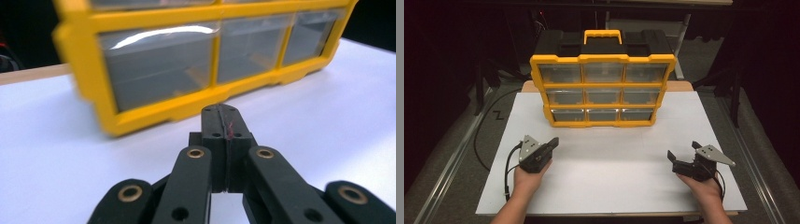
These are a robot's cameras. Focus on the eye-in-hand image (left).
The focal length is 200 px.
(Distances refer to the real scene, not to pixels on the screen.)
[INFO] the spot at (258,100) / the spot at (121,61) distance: 18.9 cm.
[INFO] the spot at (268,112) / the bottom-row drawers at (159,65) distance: 15.2 cm.
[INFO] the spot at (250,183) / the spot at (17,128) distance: 26.5 cm.
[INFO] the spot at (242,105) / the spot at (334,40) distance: 21.7 cm.
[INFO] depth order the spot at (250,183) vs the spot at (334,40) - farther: The spot at (334,40).
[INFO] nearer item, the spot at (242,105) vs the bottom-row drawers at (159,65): The bottom-row drawers at (159,65).
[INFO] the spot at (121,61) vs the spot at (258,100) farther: The spot at (258,100).
